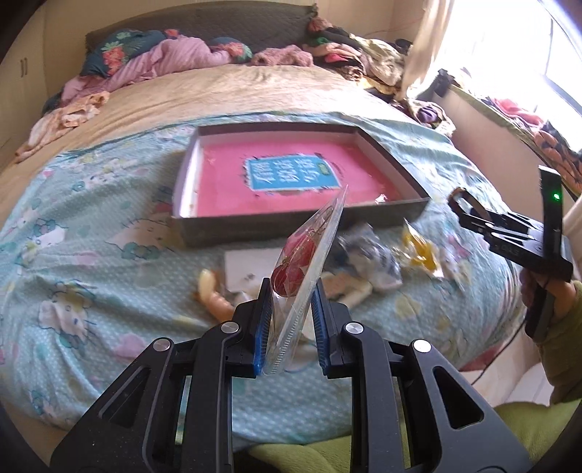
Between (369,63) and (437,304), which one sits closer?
(437,304)

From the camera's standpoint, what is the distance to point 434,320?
19.2cm

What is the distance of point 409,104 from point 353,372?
1.854 metres

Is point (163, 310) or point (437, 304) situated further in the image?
point (437, 304)

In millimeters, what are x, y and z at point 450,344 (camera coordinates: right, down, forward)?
(179, 125, 181)

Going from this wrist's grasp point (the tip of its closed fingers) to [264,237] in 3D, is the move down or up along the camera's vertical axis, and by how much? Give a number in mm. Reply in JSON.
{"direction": "up", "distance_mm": 29}

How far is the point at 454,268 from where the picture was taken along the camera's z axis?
0.777ft

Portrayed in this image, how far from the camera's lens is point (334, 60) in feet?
4.309

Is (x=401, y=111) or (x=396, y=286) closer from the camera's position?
(x=396, y=286)

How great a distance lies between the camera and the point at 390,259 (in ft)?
0.602

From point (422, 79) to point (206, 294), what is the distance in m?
1.998

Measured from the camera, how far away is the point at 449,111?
1.359 metres

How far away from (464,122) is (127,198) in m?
2.111

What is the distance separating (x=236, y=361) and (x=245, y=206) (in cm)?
20.7

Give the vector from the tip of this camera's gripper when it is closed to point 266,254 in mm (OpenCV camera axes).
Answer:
(-22, -14, 78)

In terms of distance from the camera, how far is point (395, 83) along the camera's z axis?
1.378m

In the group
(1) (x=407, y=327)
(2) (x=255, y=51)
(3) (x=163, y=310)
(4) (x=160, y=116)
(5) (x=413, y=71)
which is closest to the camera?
(3) (x=163, y=310)

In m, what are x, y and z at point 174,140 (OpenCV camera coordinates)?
(-0.218, -0.171, 0.355)

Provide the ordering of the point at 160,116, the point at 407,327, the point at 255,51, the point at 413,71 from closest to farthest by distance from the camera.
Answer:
the point at 407,327
the point at 160,116
the point at 413,71
the point at 255,51

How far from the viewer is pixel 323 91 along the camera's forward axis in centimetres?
74.2

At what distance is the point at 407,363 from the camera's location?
57mm

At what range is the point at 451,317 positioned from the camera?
0.195 m

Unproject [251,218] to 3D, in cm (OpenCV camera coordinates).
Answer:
(-3.5, -1.2, 19.6)

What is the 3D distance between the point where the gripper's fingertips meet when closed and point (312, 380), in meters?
0.090

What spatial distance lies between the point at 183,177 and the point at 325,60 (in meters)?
1.743

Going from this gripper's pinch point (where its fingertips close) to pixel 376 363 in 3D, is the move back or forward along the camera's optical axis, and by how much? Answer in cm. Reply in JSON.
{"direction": "back", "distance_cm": 7.7}

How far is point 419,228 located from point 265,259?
216 millimetres
